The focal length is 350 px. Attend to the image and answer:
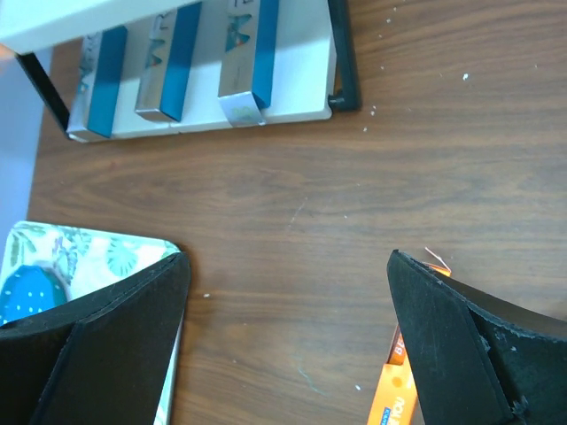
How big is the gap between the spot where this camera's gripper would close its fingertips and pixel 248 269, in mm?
283

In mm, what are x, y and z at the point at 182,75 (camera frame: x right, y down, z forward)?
(-143, -190, 462)

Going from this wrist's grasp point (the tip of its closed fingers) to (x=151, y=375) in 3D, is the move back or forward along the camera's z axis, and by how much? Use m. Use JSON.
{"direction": "back", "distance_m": 0.038}

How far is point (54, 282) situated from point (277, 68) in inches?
19.15

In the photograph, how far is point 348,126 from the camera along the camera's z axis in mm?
389

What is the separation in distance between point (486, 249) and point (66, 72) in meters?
0.762

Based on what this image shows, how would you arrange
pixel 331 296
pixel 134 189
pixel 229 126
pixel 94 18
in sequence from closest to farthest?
pixel 94 18 < pixel 331 296 < pixel 229 126 < pixel 134 189

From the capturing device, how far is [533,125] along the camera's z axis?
31.0 cm

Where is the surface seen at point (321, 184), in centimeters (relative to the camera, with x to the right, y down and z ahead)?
(3.5, -3.8, 39.5)

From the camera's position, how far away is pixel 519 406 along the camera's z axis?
0.067 meters

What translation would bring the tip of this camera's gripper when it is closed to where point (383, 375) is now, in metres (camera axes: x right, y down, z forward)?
(0.084, 0.122, 0.158)

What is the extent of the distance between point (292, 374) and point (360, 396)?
0.076 m

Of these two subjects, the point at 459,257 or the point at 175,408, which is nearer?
the point at 459,257

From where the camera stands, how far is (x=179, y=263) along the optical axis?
139mm

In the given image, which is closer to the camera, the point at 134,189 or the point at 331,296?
the point at 331,296

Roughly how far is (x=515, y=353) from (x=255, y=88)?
0.362 m

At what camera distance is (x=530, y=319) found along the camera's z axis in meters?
0.076

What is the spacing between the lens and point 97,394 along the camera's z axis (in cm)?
8.1

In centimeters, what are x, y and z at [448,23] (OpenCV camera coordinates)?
(16.3, -20.0, 35.4)

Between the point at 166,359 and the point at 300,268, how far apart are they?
0.906 ft

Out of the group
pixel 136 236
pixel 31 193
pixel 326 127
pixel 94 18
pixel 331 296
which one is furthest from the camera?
pixel 31 193

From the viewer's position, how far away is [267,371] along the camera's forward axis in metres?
0.397

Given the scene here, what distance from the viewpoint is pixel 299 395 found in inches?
14.81

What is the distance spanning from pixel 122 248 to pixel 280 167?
11.00 inches

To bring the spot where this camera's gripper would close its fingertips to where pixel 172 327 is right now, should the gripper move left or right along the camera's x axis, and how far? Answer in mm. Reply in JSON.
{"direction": "left", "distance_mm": 43}

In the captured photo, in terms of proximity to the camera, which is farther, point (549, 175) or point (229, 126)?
point (229, 126)

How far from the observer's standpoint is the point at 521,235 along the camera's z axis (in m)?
0.304
